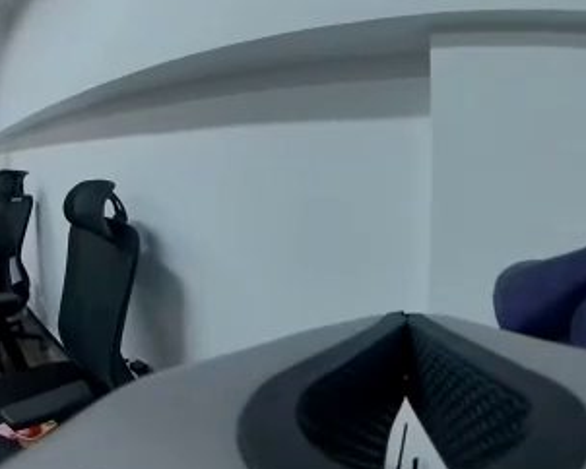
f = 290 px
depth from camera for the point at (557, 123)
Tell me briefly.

About 32.7 centimeters from the camera.

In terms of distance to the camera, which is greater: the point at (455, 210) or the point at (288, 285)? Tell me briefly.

The point at (288, 285) is deeper.

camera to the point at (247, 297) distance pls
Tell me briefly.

The depth is 89.3 centimeters.

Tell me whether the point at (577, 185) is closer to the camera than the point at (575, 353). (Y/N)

N

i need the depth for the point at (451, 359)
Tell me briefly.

Its depth is about 8.0 centimeters.

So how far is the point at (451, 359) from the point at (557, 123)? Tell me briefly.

About 50.7 centimeters.

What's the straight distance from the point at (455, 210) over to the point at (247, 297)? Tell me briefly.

They're about 63.7 centimeters apart.

